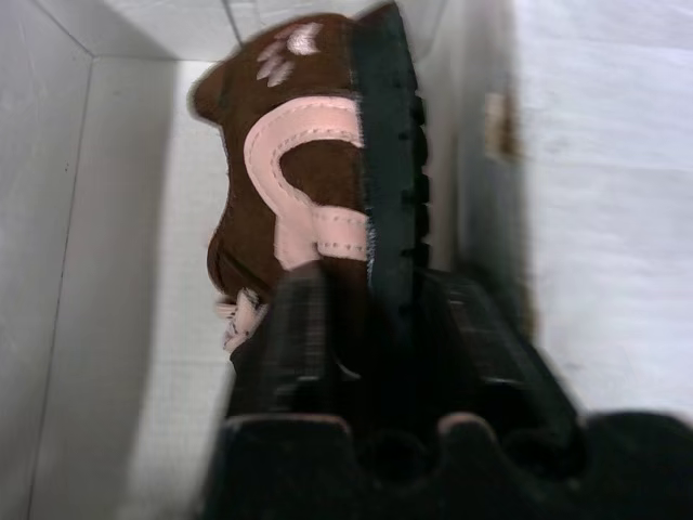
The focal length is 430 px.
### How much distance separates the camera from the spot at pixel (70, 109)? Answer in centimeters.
Its depth is about 23 cm.

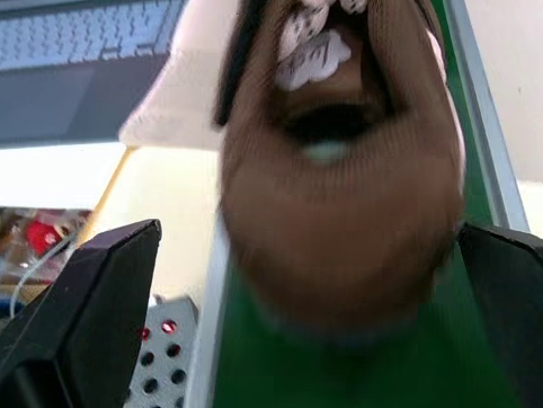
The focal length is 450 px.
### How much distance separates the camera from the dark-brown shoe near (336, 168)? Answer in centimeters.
Its depth is about 9 cm.

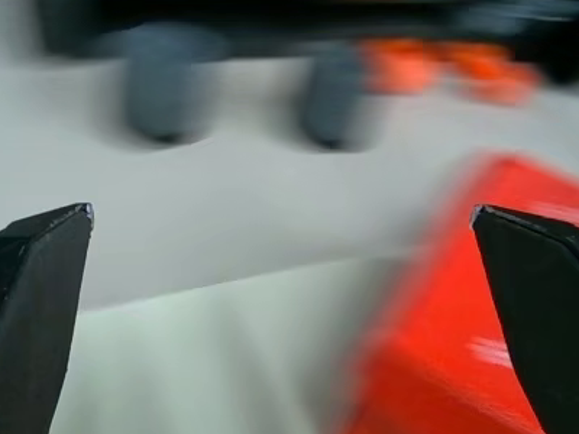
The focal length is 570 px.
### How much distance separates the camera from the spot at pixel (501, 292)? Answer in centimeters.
Its depth is about 10 cm.

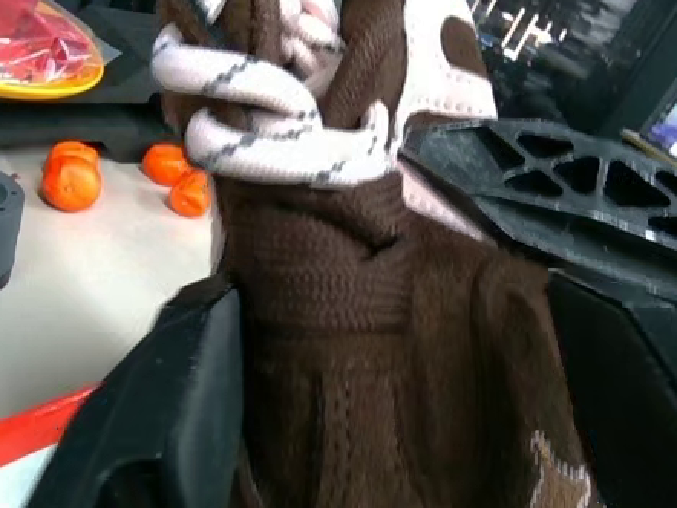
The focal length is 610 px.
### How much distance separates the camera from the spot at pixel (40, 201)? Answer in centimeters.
Its depth is about 48 cm.

